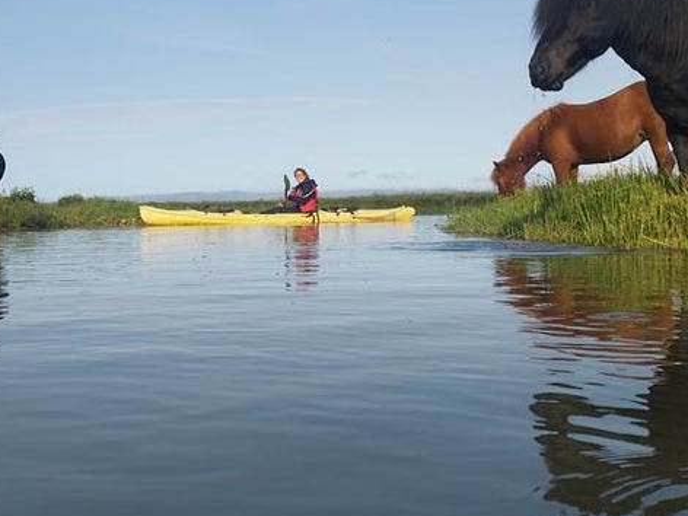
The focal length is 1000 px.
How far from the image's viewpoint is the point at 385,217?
29167 mm

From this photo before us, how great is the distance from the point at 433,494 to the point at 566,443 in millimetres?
571

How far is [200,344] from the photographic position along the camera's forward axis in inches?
187

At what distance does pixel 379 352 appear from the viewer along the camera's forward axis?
14.6 ft

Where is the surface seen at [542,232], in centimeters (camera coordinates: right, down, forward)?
(277, -36, 1401)

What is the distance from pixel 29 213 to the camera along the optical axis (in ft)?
90.4

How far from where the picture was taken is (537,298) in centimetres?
645

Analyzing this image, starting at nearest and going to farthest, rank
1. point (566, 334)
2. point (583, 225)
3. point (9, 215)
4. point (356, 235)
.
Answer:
point (566, 334)
point (583, 225)
point (356, 235)
point (9, 215)

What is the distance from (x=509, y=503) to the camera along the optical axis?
2185mm

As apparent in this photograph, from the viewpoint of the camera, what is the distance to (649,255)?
10.1m

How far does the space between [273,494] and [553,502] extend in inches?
24.4

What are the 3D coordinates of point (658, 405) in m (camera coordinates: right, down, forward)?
(0.97, 0.46, 3.16)

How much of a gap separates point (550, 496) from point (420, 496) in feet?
0.93

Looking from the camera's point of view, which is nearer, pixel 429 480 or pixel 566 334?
pixel 429 480

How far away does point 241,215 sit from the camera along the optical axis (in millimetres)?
26953

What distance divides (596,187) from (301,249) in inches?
161

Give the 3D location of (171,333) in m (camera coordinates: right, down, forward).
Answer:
(-0.91, 0.39, 5.22)

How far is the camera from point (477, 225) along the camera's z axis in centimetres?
1800

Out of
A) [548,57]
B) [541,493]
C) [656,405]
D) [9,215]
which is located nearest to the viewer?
[541,493]

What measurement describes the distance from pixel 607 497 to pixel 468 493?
11.8 inches

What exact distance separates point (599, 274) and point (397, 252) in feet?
15.6

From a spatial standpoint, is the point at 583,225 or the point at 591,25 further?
the point at 583,225

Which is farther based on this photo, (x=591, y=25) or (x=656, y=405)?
(x=591, y=25)
